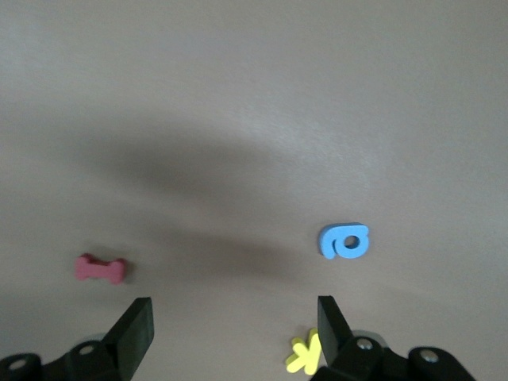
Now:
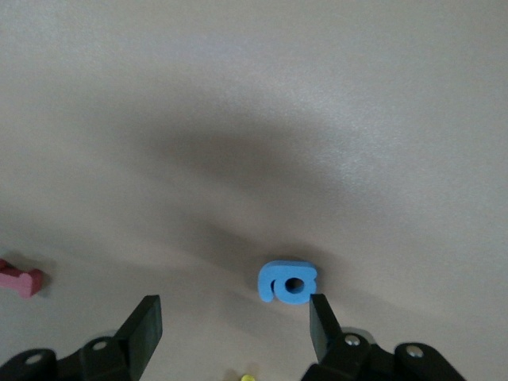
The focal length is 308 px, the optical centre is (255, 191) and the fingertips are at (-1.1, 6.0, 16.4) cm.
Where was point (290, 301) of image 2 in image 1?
[349, 256]
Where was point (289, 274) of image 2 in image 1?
[346, 233]
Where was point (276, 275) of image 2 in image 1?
[335, 235]
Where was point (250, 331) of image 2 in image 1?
[318, 285]
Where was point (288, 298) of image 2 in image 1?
[348, 254]
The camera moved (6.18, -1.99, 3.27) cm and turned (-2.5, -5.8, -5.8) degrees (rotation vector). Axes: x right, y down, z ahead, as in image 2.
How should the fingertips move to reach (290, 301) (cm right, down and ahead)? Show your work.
In image 1: (349, 256)
Lens distortion: small
Corrected for the turn = (349, 256) rotated by (2.5, 5.8, 5.8) degrees = (377, 255)
Shift in x = 377 - 290 = 87 px
Pixels from centre = 377 - 255 = 122 px
Depth = (focal length * move right - pixels from centre * move ahead) / shift = (308 * 6.18 - 122 * 3.27) / 87 = (1903.44 - 398.94) / 87 = 1504.5 / 87 = 17.3 cm
Right of the camera = (x - centre x) * depth / focal length = (290 - 255) * 17.3 / 308 = 2.0 cm
Down from the camera = (y - centre y) * depth / focal length = (301 - 191) * 17.3 / 308 = 6.2 cm
From the fingertips = (right, down, depth) - fingertips = (2.0, 6.2, 17.3) - (-1.1, 6.0, 16.4) = (3.1, 0.2, 0.9) cm
Would the fingertips close on that exact spot? maybe
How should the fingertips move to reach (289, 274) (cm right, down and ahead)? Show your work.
In image 1: (346, 233)
Lens distortion: small
Corrected for the turn = (346, 233) rotated by (2.5, 5.8, 5.8) degrees = (376, 231)
Shift in x = 376 - 289 = 87 px
Pixels from centre = 376 - 255 = 121 px
Depth = (focal length * move right - pixels from centre * move ahead) / shift = (308 * 6.18 - 121 * 3.27) / 87 = (1903.44 - 395.67) / 87 = 1507.77 / 87 = 17.3 cm
Right of the camera = (x - centre x) * depth / focal length = (289 - 255) * 17.3 / 308 = 1.9 cm
Down from the camera = (y - centre y) * depth / focal length = (274 - 191) * 17.3 / 308 = 4.7 cm
From the fingertips = (right, down, depth) - fingertips = (1.9, 4.7, 17.3) - (-1.1, 6.0, 16.4) = (3.0, -1.3, 0.9) cm
Would the fingertips close on that exact spot? maybe
